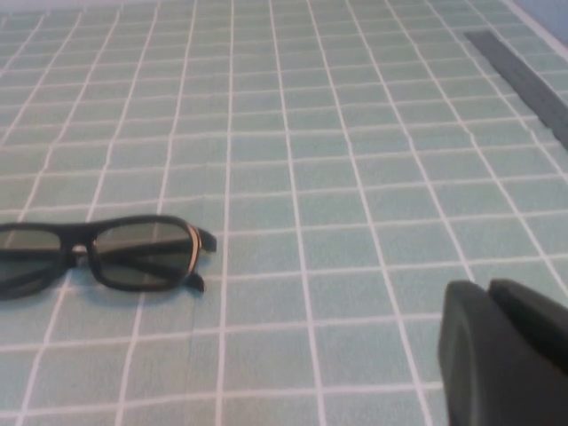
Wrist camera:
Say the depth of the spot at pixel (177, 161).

44.6 cm from the camera.

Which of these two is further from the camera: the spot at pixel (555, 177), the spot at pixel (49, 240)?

The spot at pixel (555, 177).

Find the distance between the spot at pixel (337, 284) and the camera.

33.2 cm, roughly.

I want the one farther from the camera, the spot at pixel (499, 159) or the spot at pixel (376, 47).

The spot at pixel (376, 47) lies farther out.

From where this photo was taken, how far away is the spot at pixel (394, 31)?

That's 63.8 cm.

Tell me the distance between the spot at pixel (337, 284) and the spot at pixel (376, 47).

Just about 36.6 cm.

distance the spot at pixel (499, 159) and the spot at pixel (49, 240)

About 33.7 cm.

